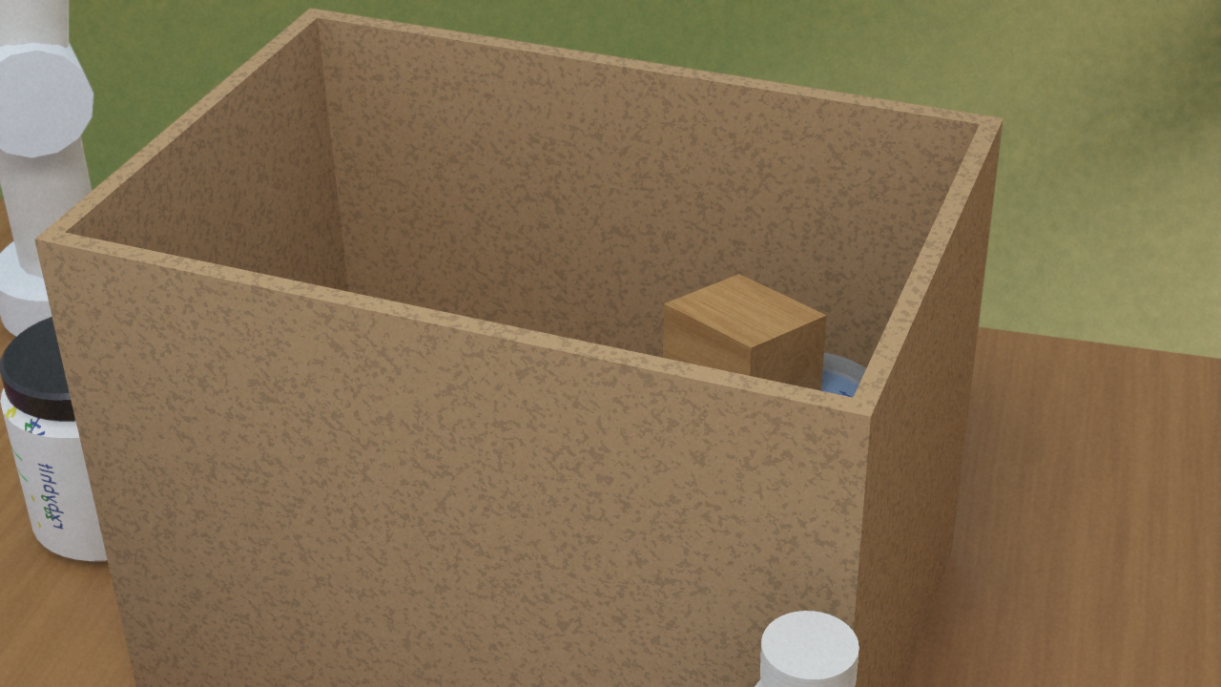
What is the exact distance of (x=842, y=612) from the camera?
60.9cm

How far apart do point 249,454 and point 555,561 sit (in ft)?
0.39

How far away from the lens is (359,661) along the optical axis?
2.345 feet

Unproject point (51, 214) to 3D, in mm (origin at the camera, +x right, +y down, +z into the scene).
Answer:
(-286, -66, 951)

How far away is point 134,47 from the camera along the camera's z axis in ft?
9.22

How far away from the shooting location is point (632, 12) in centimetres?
288.2

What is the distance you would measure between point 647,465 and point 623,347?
9.15 inches

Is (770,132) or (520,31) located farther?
(520,31)

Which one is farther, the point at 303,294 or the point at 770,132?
the point at 770,132

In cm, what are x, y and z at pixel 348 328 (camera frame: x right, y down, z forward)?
(-8.7, -0.5, 62.0)

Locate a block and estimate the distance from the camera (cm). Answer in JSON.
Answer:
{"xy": [747, 332], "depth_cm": 69.9}

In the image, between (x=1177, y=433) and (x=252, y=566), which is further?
(x=1177, y=433)

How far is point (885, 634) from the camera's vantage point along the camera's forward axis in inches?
27.04

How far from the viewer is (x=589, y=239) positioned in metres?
0.81

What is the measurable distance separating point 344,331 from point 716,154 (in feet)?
0.67

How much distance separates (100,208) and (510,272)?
0.21 metres

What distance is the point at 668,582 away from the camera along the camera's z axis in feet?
2.07

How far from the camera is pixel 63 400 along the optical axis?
0.79 metres
